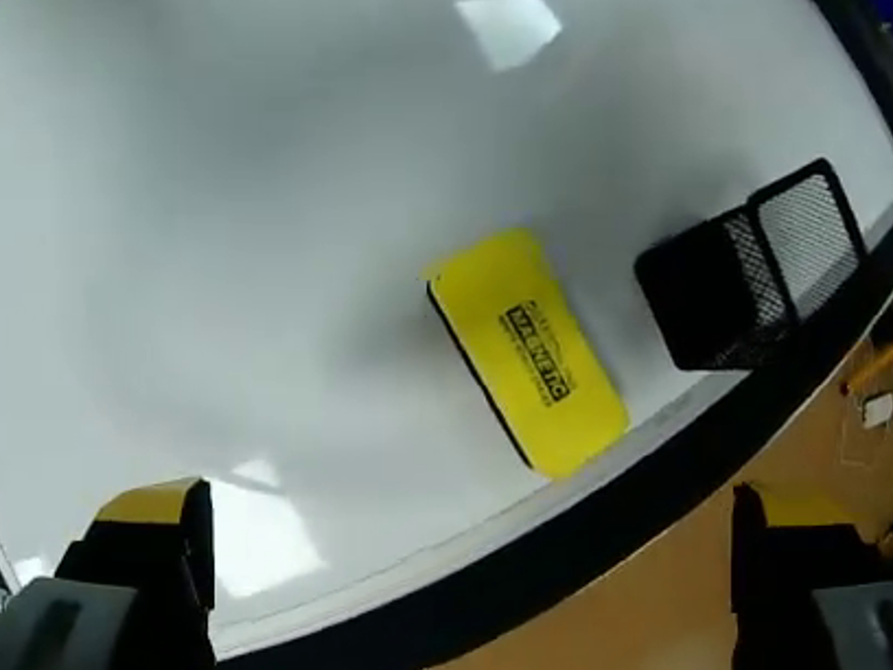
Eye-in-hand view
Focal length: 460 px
* **the yellow eraser estimated length:** 10.9 centimeters
